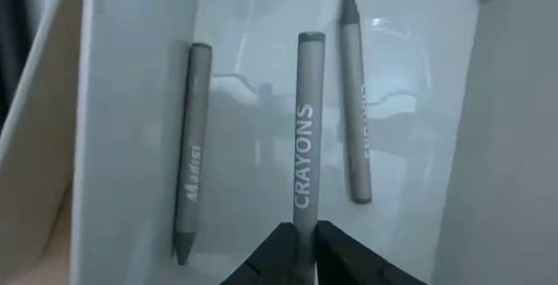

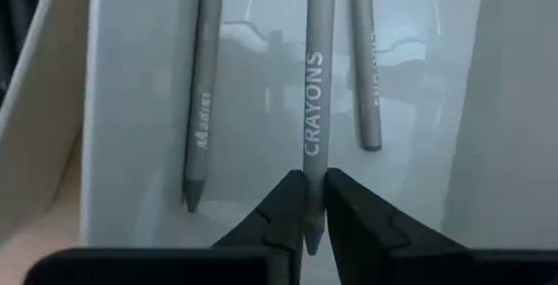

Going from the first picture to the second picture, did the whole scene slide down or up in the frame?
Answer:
up
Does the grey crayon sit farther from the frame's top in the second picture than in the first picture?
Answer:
no
